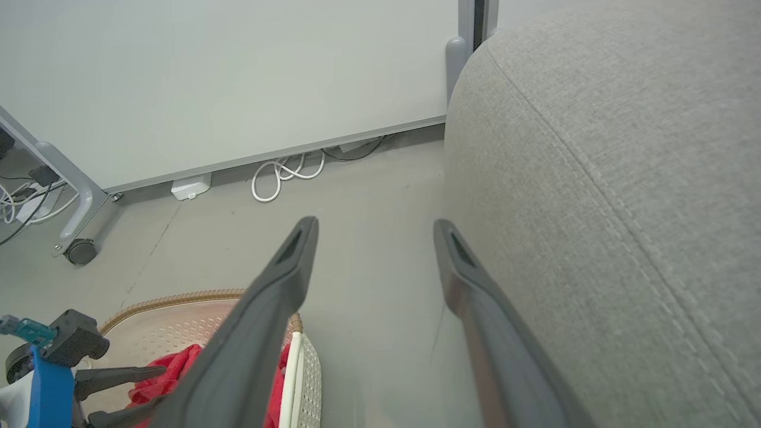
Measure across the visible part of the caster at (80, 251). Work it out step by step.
Real span: about 6.7 cm
Edge pixels: (70, 262), (92, 240)
Span in pixels = sqrt((92 - 70)^2 + (262 - 240)^2) = 31 px
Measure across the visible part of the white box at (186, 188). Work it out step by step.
Real span: about 10.0 cm
Edge pixels: (171, 192), (210, 183)
Span in pixels = sqrt((210 - 171)^2 + (192 - 183)^2) = 40 px
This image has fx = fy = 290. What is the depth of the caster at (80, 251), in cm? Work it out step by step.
Depth = focal length * real span / span in pixels = 290 * 6.7 / 31 = 62.7 cm
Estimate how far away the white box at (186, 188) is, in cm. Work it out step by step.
Depth = focal length * real span / span in pixels = 290 * 10.0 / 40 = 72.5 cm
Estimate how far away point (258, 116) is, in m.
0.631
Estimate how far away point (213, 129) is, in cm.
64.6
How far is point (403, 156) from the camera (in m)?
0.718
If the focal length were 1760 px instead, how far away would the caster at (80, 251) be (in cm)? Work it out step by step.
Depth = focal length * real span / span in pixels = 1760 * 6.7 / 31 = 380.4 cm
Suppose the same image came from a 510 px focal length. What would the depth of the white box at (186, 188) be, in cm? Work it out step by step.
Depth = focal length * real span / span in pixels = 510 * 10.0 / 40 = 127.5 cm
